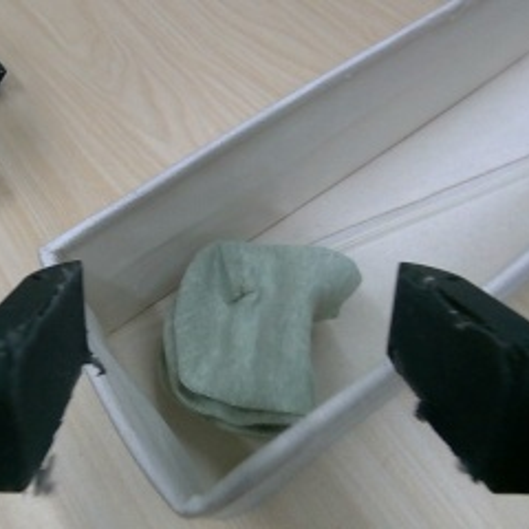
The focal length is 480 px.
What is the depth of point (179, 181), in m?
0.18
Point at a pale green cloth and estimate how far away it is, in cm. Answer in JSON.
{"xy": [258, 289], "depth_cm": 21.3}
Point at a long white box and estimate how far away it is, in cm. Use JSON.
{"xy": [457, 150], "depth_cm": 29.1}
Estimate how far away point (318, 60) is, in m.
0.35
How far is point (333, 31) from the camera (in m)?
0.36
